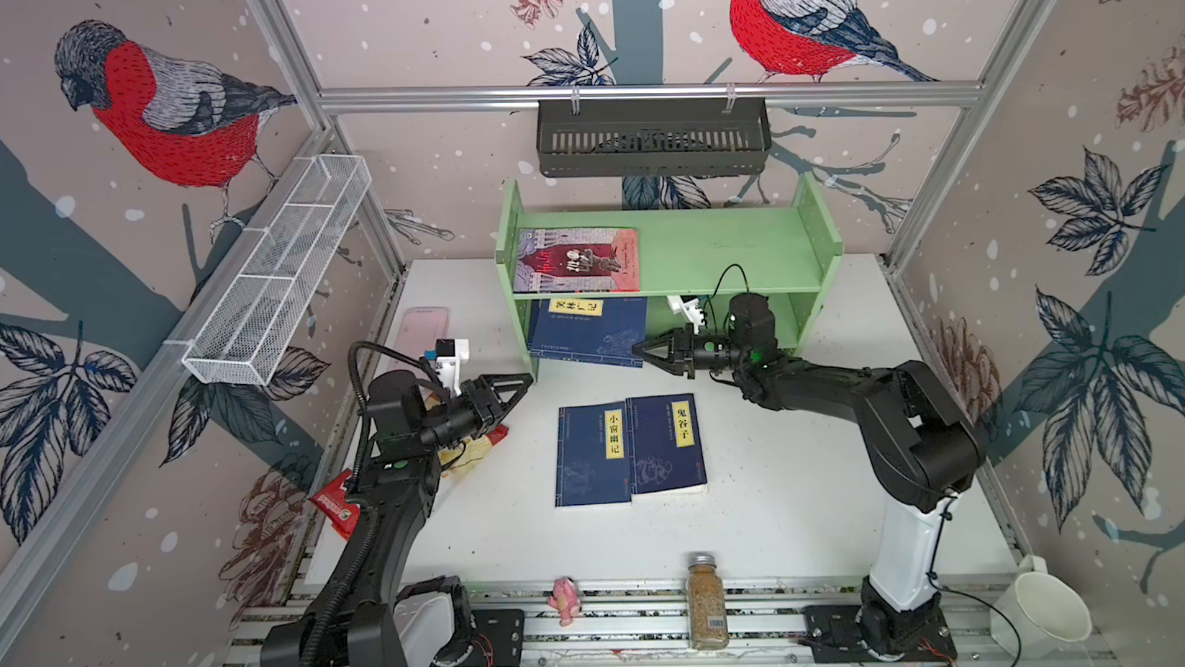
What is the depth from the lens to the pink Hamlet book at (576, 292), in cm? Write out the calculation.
Physical size ≈ 19.4 cm
Opposite edges: (514, 292), (639, 291)
Apparent size = √((639 - 514)² + (292 - 291)²) = 125 px
Focal length ≈ 520 px
Distance = focal length · physical size / apparent size = 520 · 19.4 / 125 = 80.7 cm
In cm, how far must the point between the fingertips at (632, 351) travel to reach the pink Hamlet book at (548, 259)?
20.3
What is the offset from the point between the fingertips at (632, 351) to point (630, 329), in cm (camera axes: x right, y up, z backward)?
-0.3, 3.5, -1.6
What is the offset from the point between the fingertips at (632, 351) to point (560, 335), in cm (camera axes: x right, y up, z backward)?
-12.2, 2.5, -1.9
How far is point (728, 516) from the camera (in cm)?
86.2
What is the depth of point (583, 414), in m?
0.962
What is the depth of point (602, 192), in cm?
113.7
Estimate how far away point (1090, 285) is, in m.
0.724
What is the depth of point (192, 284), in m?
0.704
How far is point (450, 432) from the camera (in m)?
0.697
